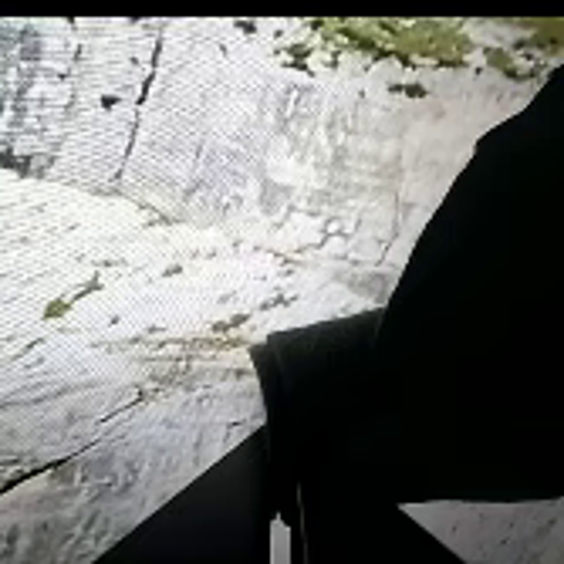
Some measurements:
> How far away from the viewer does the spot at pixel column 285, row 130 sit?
257 millimeters
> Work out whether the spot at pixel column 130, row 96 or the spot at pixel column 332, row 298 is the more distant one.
The spot at pixel column 332, row 298
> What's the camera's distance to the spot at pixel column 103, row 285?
259 millimeters
